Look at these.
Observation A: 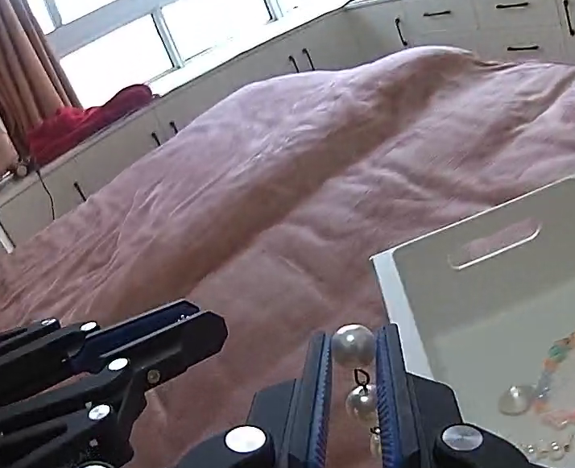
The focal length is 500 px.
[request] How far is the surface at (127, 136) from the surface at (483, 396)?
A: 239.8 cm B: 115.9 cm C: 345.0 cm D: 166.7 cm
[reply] D
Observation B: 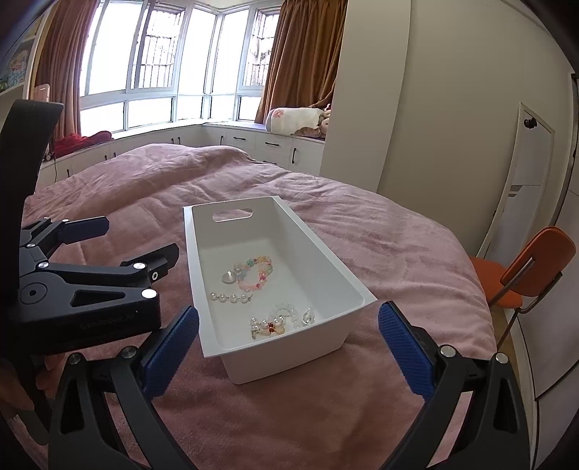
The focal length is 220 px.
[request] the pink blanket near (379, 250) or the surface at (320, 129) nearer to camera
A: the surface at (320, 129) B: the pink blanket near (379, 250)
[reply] B
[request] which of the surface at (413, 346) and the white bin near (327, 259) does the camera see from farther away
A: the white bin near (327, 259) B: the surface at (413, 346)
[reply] A
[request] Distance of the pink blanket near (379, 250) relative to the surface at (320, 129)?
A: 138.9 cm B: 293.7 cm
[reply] A
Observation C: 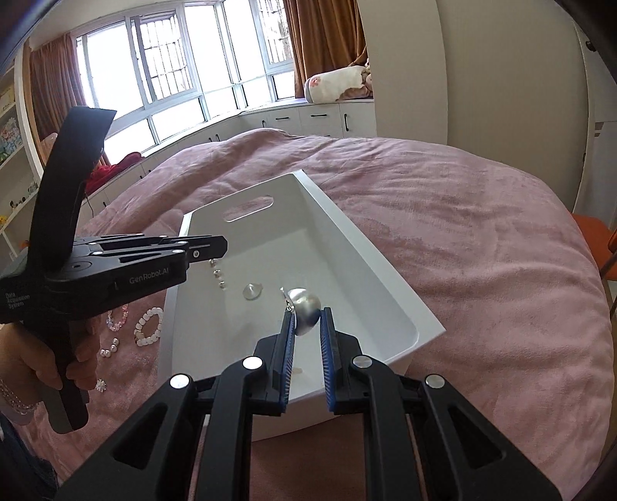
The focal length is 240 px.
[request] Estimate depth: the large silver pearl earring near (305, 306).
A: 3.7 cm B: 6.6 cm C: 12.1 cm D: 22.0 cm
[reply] C
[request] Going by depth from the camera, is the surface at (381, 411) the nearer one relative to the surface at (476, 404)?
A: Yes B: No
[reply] A
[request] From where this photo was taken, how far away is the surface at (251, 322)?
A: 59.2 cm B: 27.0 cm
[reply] B
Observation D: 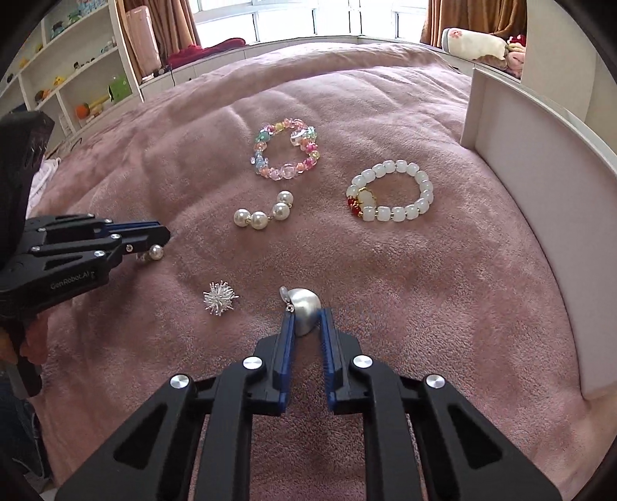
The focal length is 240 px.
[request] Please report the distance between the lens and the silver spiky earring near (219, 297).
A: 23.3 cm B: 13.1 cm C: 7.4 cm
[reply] B
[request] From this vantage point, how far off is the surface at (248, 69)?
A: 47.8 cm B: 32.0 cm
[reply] B
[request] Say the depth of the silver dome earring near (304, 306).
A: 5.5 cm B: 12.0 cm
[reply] B
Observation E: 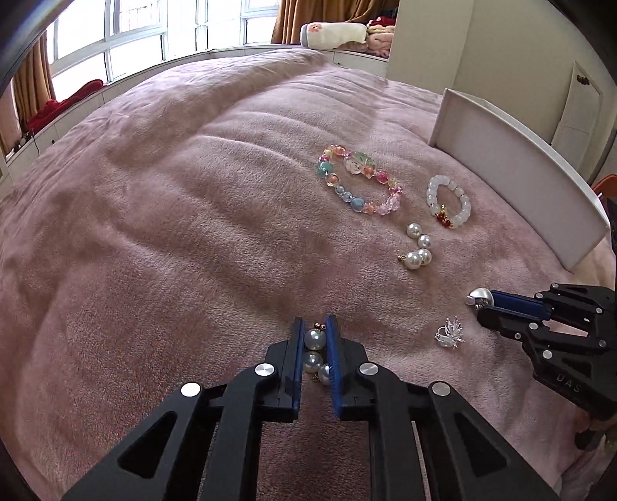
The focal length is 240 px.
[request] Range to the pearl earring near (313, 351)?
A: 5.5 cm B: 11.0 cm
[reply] B
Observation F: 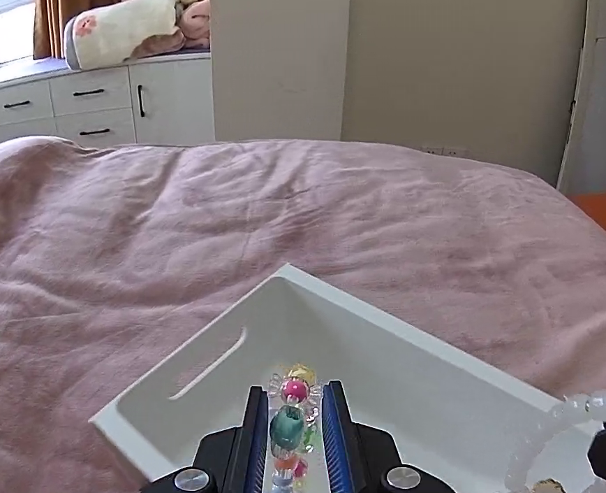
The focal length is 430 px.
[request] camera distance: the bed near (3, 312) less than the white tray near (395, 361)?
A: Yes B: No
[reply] B
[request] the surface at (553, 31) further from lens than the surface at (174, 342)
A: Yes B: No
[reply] A
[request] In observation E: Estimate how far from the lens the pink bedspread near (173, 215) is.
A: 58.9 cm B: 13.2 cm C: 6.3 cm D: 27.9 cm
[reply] B
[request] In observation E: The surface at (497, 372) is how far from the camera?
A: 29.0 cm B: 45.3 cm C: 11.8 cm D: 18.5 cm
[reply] C
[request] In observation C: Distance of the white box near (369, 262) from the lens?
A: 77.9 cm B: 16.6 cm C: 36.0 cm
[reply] B
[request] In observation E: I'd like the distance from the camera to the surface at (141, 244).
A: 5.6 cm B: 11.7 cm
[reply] B
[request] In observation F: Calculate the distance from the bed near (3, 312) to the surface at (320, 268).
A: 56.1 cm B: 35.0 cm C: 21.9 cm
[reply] B
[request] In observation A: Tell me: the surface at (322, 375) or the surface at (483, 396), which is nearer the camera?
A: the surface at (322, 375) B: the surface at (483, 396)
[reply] A
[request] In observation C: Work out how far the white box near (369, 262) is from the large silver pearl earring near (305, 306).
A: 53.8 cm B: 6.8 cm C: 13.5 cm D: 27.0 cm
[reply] B
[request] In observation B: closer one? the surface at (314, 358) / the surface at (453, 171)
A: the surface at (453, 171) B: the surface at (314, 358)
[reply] B
